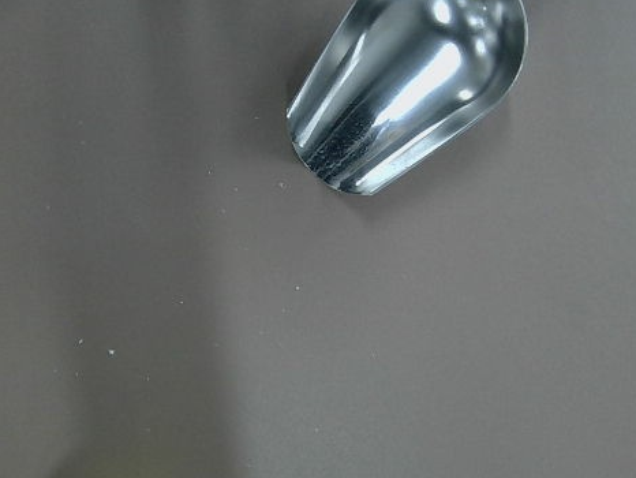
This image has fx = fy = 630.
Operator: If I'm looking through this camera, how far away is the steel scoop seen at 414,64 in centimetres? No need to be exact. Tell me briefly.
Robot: 35 centimetres or so.
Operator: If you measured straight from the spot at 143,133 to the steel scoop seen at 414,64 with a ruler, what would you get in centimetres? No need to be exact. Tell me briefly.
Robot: It's about 17 centimetres.
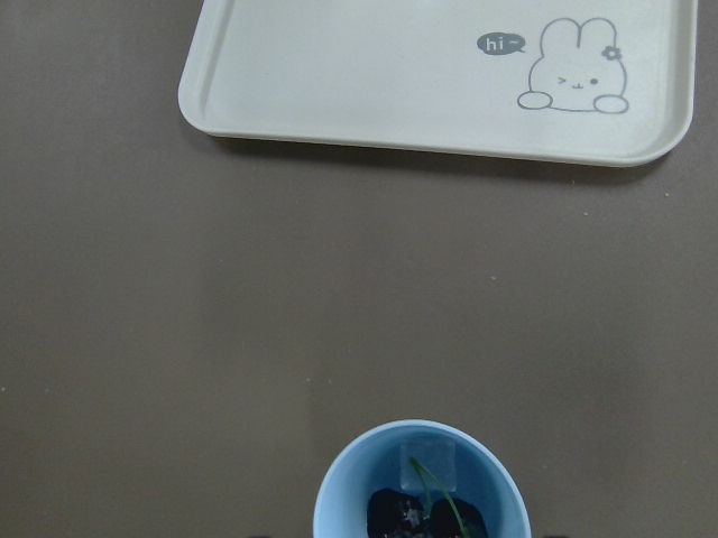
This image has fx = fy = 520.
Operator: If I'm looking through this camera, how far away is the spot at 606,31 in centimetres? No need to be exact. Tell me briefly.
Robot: 30 centimetres or so.
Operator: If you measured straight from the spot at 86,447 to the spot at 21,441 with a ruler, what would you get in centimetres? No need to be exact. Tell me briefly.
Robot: It's about 5 centimetres.
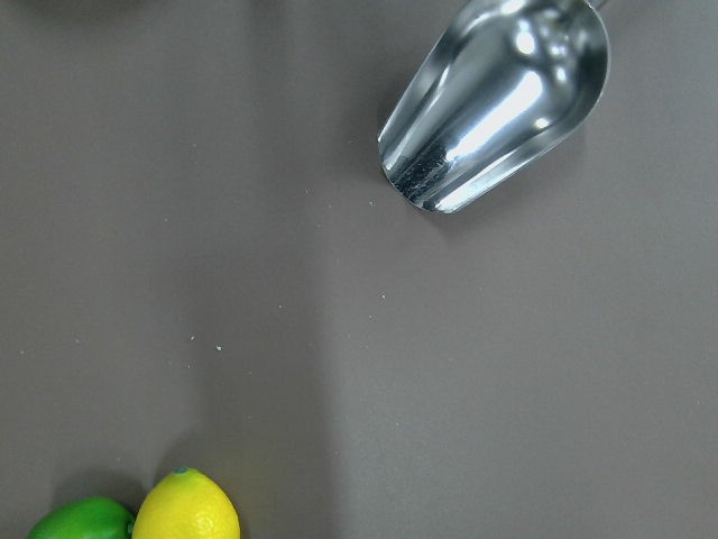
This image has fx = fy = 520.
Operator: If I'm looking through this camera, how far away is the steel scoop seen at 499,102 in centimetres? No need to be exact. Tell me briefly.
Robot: 31 centimetres or so.
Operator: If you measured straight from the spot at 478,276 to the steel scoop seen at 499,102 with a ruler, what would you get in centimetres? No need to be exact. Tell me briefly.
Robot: It's about 11 centimetres.
